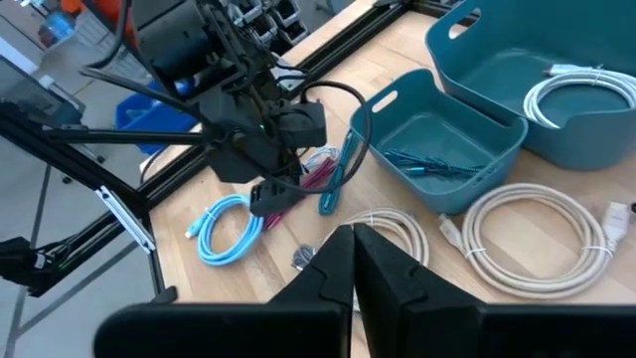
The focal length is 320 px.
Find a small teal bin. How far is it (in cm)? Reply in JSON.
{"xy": [427, 125], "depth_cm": 50.7}
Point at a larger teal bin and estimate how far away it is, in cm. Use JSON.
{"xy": [529, 34], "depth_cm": 49.5}
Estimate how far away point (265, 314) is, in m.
0.035
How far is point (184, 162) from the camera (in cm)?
70.8
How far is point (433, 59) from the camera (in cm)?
45.1
